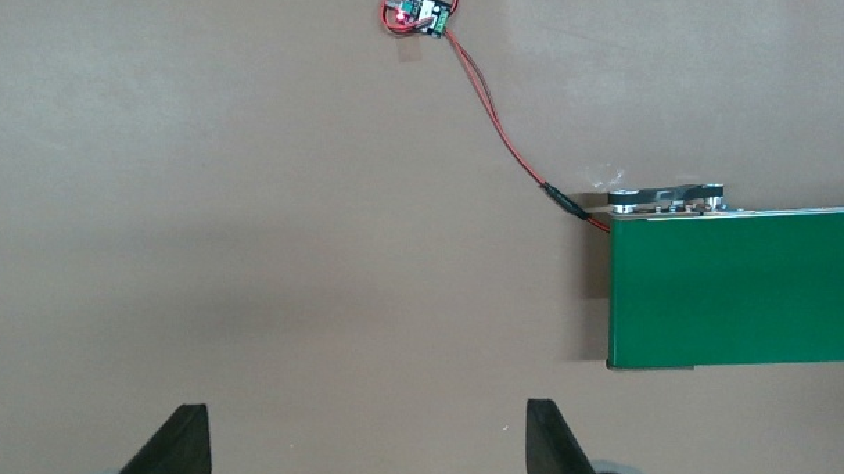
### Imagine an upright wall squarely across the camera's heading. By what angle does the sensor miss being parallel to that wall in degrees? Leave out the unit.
78

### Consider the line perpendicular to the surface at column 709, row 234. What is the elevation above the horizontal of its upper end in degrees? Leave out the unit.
88

